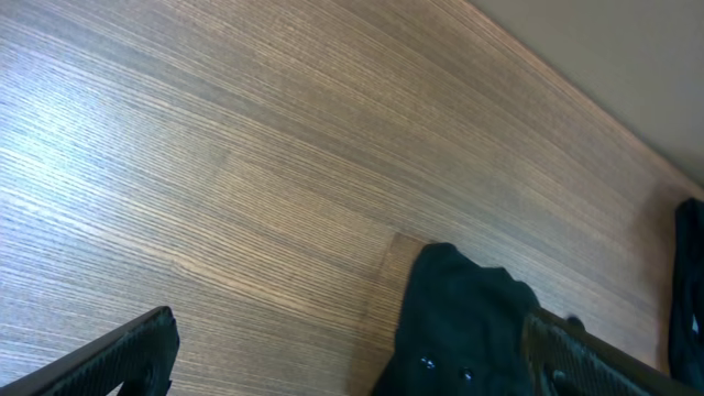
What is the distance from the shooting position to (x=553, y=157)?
438 millimetres

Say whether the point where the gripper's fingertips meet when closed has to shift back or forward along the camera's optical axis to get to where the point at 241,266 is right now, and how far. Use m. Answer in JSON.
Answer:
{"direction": "forward", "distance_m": 0.185}

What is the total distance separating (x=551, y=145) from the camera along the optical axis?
0.438 metres

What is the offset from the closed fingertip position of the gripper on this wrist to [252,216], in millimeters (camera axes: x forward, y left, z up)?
(193, 80, 20)

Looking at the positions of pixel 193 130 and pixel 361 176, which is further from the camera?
pixel 361 176

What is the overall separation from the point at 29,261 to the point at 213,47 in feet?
0.656

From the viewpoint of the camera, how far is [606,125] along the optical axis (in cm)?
48.7

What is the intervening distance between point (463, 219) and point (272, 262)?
20.1 centimetres

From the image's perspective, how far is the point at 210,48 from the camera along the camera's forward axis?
28.9cm

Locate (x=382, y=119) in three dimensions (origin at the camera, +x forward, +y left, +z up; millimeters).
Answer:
(346, -29, 77)

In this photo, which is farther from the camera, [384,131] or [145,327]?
[384,131]

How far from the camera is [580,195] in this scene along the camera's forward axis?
450 mm

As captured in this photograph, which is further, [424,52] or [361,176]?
[424,52]

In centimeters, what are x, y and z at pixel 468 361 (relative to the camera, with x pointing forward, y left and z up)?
(34.4, -11.2, -15.8)

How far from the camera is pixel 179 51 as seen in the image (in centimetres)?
28.0

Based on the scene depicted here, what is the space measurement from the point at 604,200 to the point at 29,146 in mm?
597

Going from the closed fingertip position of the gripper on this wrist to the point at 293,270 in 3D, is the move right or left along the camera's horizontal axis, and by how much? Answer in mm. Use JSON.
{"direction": "left", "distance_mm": 48}

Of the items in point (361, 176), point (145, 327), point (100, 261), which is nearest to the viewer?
point (145, 327)

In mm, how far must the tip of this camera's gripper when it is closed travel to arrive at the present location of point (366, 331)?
237

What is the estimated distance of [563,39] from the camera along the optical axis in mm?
410

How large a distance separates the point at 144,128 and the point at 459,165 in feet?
0.955

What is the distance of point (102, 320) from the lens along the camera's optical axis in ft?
0.791

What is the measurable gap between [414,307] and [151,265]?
0.225 meters

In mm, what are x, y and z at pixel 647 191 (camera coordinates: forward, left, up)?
(509, -425, 10)

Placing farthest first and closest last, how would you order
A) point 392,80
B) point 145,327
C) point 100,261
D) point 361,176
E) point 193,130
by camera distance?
point 392,80 → point 361,176 → point 193,130 → point 100,261 → point 145,327

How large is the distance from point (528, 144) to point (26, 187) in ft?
1.534

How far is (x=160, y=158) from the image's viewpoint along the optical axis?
26.6 cm
